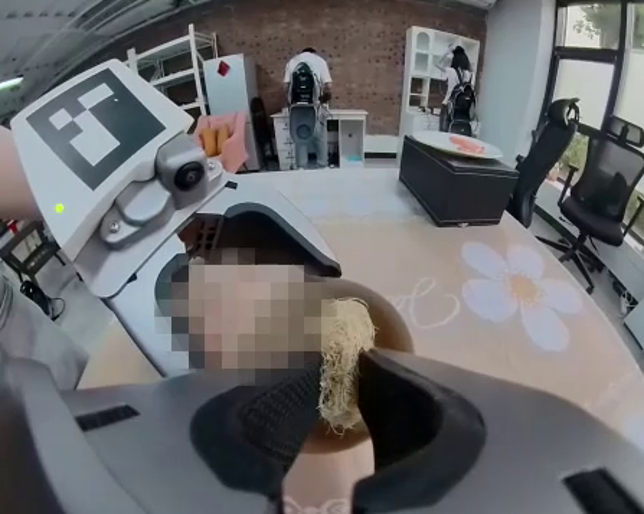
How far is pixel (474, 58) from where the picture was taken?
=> 1.87 meters.
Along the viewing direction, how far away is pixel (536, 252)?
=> That's 0.23 meters.
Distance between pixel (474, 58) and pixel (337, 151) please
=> About 2.46 meters.
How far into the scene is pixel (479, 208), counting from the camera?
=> I'd estimate 0.27 meters.
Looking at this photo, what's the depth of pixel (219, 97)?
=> Its depth is about 2.17 meters.
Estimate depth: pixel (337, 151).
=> Close to 2.90 meters.
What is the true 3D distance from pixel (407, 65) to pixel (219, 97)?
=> roughly 2.48 meters
